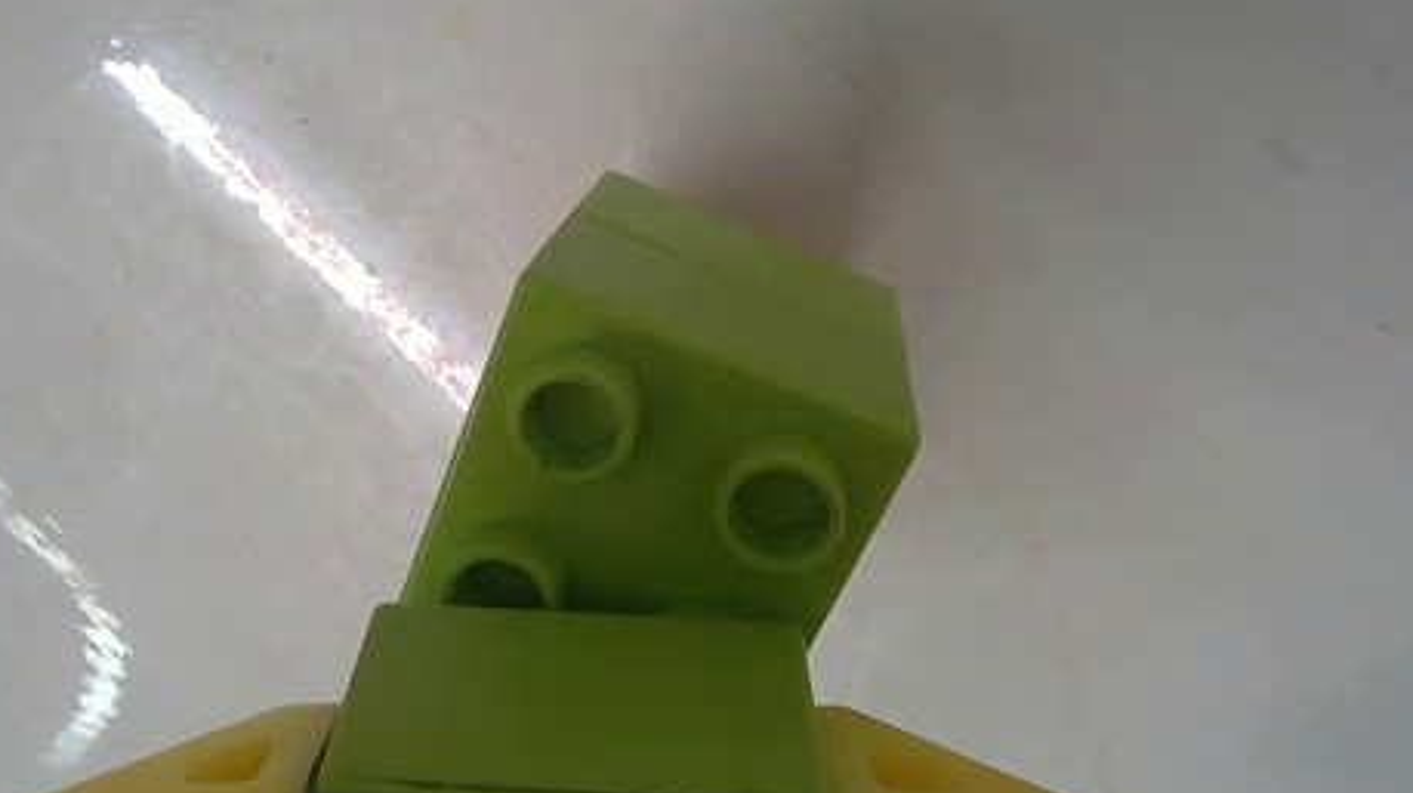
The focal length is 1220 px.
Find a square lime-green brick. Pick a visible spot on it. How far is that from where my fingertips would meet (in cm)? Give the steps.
Where the fingertips would meet: pixel (567, 770), depth ~ 9.4 cm
Square lime-green brick: pixel (689, 436), depth ~ 8.9 cm
Ahead = object depth - fingertip depth = 8.9 - 9.4 = -0.5 cm
Right of the fingertips ~ 0.9 cm
Down from the fingertips ~ -2.6 cm
Distance = sqrt(ahead**2 + right**2 + down**2) = sqrt((-0.5)**2 + 0.9**2 + (-2.6)**2) = 2.8 cm
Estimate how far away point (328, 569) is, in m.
0.197
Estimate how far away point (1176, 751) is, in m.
0.173
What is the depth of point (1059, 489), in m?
0.163
